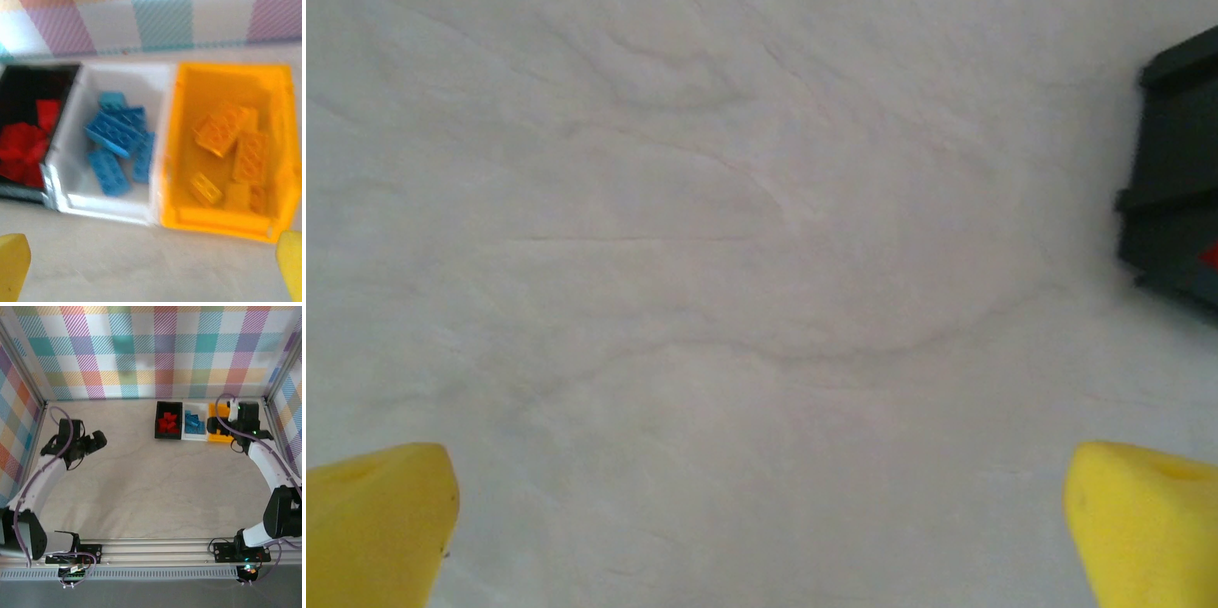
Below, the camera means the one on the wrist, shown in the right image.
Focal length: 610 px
- the black bin at (1198, 205) approach depth from the fingertips (cm): 22.4
- the black bin at (1198, 205) lateral position vs fingertips (cm; use signs: + is right): +23.2
